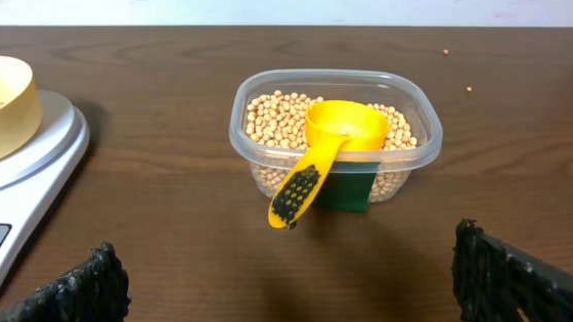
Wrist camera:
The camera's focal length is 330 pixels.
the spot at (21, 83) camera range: 0.296 m.
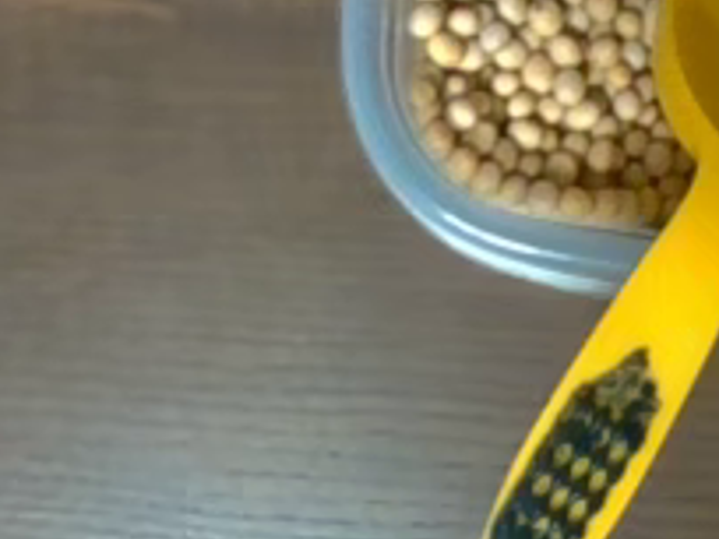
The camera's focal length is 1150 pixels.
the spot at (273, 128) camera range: 0.290 m.
